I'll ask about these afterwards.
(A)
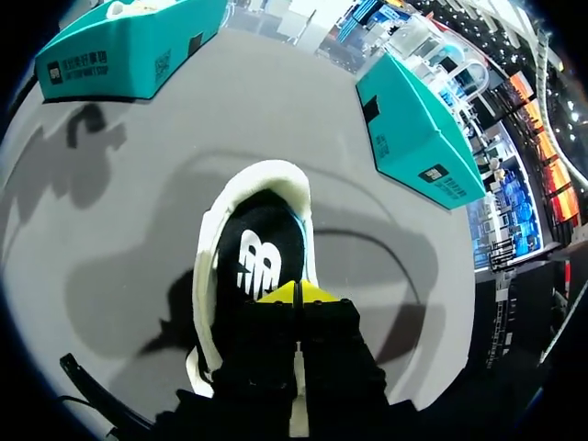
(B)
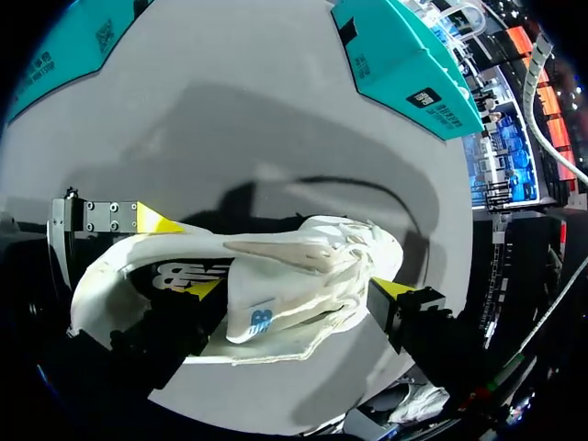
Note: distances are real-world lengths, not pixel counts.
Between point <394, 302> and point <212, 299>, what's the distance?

about 8.9 centimetres

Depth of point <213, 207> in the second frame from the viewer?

about 17.0 centimetres

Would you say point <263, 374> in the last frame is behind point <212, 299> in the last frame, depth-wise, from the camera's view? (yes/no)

yes

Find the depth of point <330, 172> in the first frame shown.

about 28.1 centimetres

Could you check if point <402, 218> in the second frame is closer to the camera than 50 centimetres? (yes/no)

yes

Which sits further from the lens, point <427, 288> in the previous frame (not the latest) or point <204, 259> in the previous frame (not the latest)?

point <427, 288> in the previous frame (not the latest)

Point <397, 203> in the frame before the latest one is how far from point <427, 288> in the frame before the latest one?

about 19.1 centimetres

